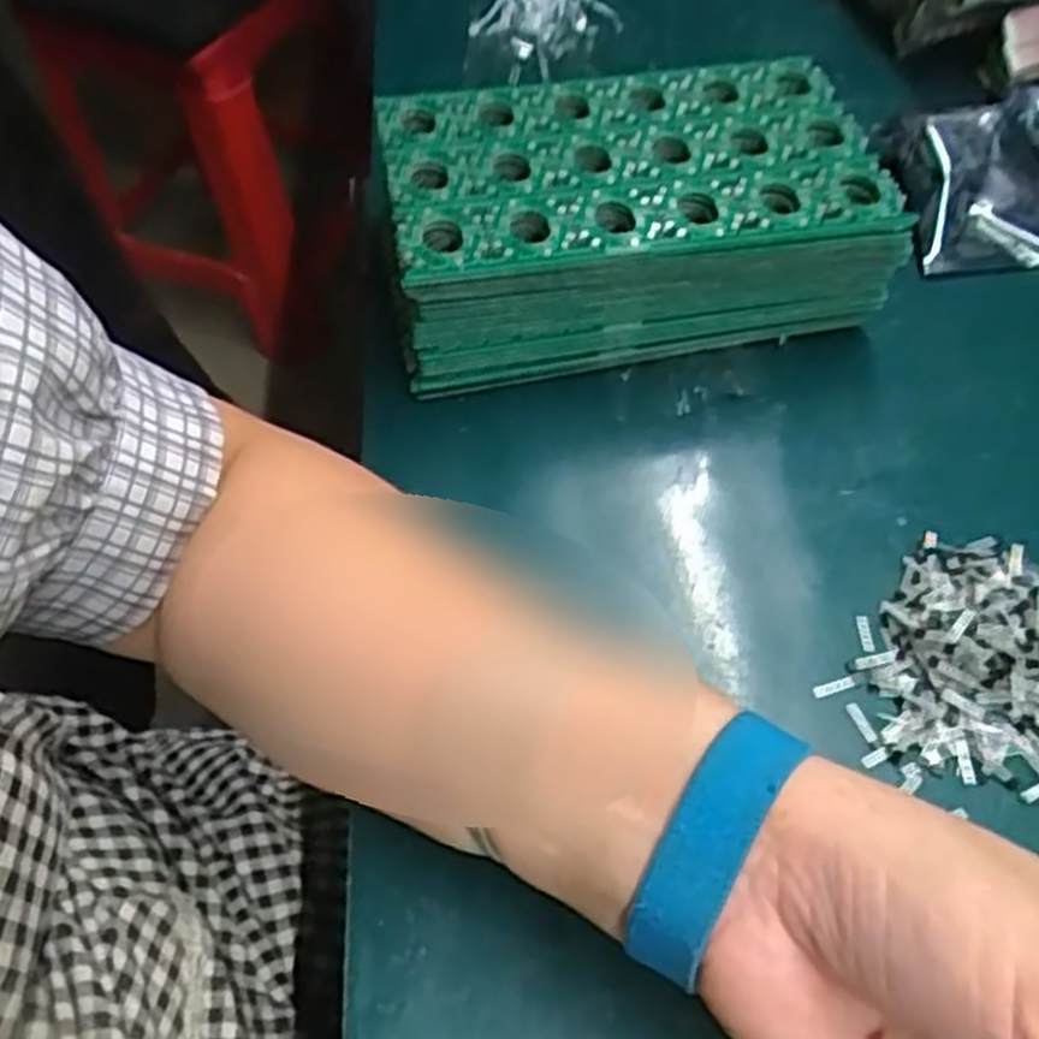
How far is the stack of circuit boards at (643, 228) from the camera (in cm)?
42.6
